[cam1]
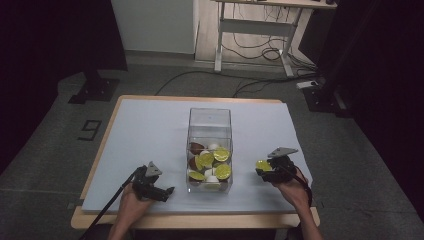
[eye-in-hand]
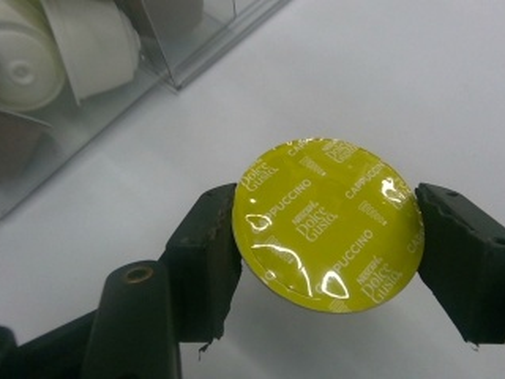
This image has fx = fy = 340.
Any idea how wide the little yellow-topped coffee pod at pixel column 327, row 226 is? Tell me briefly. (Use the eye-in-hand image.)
Probably around 5.0 cm.

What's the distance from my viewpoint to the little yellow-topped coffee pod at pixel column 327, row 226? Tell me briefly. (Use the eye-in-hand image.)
It's roughly 8.8 cm from the lens.

